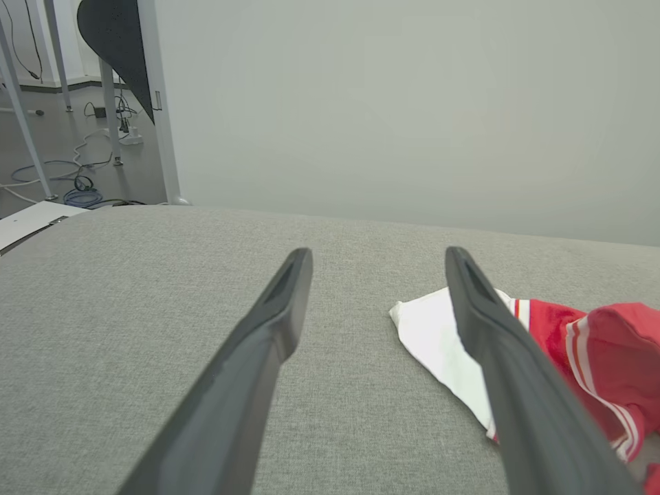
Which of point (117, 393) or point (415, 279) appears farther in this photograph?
point (415, 279)

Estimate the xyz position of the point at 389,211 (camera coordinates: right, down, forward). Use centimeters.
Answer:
(13.0, -7.9, 72.0)

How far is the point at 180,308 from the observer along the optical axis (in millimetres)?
298

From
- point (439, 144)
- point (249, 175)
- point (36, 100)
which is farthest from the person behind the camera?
point (36, 100)

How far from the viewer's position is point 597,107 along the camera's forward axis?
22.38 inches

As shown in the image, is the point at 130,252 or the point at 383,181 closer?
the point at 130,252

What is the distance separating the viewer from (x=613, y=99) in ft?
1.831

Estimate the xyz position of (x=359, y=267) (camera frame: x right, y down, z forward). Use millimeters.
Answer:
(33, 21, 359)

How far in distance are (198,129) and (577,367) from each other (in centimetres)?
68.5

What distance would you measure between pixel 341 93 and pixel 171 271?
0.433m

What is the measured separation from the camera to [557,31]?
1.676ft

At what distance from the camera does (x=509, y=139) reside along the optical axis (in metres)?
0.615

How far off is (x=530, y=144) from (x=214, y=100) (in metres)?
0.609

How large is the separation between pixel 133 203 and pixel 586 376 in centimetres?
136.4

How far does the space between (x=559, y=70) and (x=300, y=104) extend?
472mm

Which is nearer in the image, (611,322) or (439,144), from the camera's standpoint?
(611,322)

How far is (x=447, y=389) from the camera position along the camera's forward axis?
0.241m

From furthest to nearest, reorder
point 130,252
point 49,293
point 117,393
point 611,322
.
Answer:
1. point 130,252
2. point 49,293
3. point 117,393
4. point 611,322

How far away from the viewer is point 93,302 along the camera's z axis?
302 millimetres

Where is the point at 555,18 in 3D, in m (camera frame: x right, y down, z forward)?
(0.377, -0.385, 0.502)

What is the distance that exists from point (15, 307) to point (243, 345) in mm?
335

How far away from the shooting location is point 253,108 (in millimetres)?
625

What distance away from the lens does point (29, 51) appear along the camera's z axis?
87.48 inches
